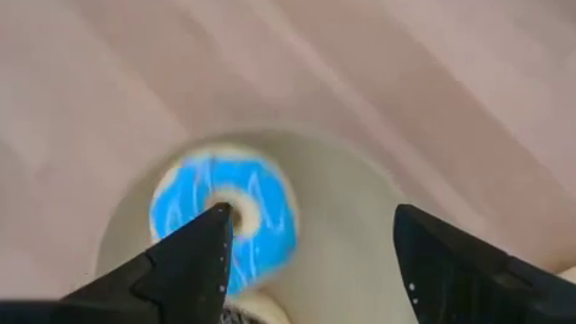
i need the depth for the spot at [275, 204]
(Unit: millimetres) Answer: 211
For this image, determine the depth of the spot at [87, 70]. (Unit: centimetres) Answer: 25.0
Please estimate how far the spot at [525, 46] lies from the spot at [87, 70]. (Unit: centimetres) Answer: 27.2
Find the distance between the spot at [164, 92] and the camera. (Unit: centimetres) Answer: 24.8
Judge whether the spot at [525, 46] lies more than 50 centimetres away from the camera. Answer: no
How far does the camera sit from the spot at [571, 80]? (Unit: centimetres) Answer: 23.4
